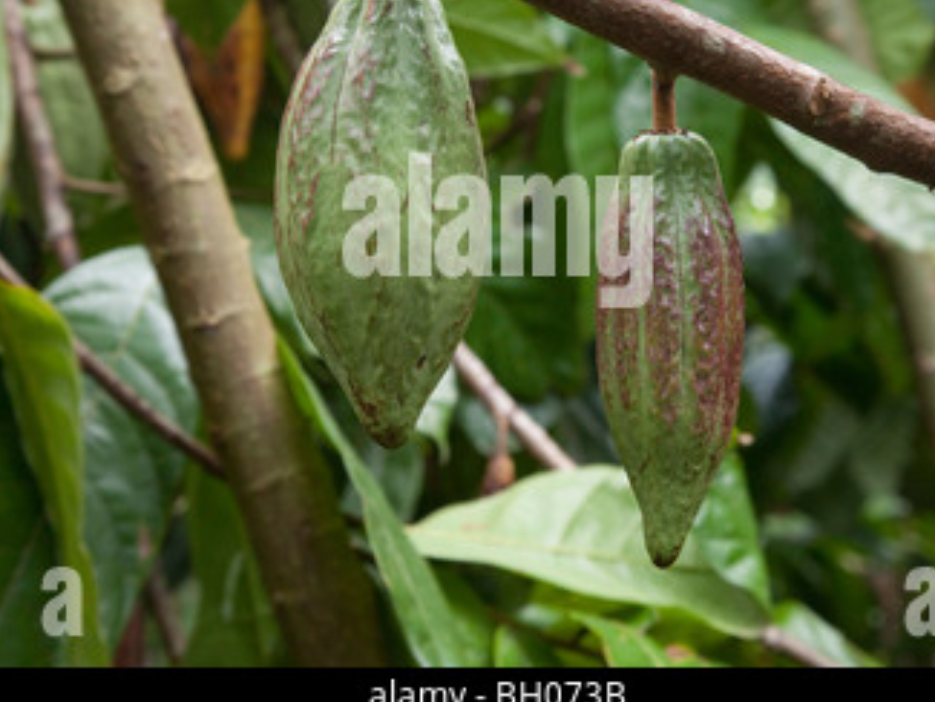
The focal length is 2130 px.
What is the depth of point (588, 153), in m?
1.20
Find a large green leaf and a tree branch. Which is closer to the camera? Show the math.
Large green leaf: pixel (113, 432), depth ≈ 107.3 cm
Tree branch: pixel (38, 142), depth ≈ 120.5 cm
Compare the depths: 107.3 < 120.5
Closer: large green leaf
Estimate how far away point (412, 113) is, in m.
0.68
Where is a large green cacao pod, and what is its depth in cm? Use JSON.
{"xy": [378, 133], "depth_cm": 67.3}
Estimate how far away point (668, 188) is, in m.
0.71
